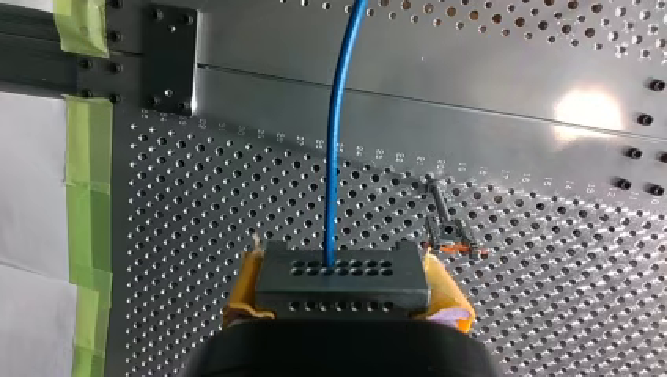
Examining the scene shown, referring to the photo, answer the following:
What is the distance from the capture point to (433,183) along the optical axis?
462 millimetres

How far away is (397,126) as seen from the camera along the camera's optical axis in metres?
0.452

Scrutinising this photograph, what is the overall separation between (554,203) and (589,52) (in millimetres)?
138

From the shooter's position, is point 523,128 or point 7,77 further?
point 7,77

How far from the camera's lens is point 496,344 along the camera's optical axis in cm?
50.3

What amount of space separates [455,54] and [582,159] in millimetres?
154

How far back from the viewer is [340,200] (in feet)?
1.586

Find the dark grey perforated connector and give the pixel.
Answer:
[343, 278]

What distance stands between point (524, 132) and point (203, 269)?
35.7cm

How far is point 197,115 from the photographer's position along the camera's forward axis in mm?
472

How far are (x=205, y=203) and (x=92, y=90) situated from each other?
158 millimetres

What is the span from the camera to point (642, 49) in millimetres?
408

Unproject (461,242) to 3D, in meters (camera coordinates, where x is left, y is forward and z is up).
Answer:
(-0.085, 0.320, -0.028)

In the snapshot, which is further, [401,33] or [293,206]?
[293,206]

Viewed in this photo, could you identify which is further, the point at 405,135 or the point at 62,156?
the point at 62,156

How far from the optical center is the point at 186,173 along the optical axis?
49.1cm

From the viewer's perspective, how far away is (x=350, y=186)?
473 millimetres

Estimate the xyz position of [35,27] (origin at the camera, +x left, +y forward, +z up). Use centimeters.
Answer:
(29.8, 47.1, 17.3)
